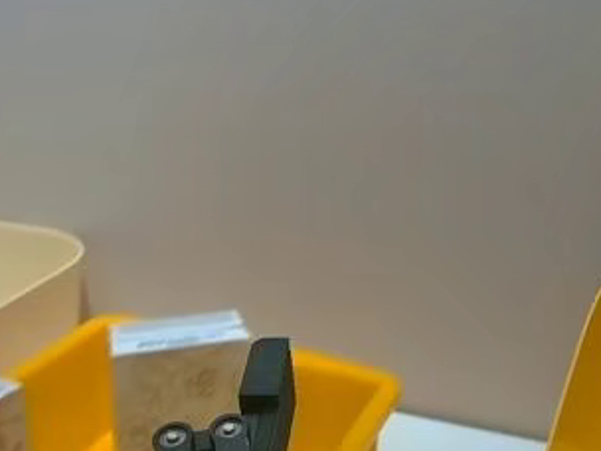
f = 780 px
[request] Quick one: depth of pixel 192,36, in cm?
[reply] Roughly 47.9cm.
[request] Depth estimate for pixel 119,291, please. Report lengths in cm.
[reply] Roughly 55.9cm.
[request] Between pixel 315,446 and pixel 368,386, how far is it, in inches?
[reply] Roughly 1.9in.
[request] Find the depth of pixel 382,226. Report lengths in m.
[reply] Roughly 0.468m.
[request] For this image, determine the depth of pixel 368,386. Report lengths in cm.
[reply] Roughly 39.2cm.
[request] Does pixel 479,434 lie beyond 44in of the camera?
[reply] No.
